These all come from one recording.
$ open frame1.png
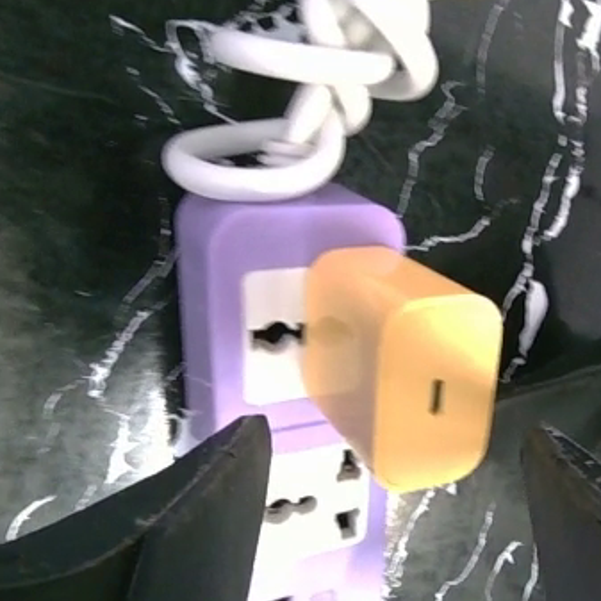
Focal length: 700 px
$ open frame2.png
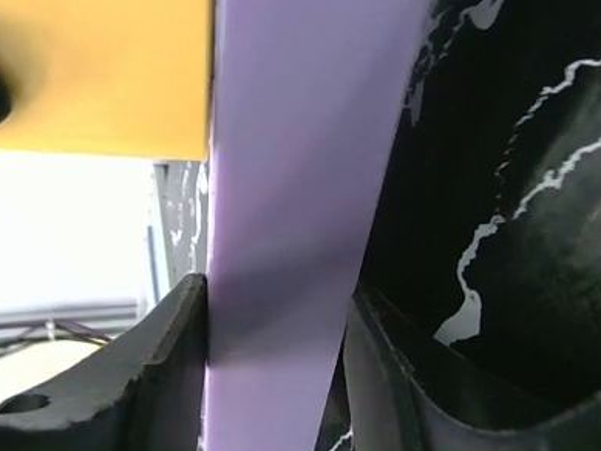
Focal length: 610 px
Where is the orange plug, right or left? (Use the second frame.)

left

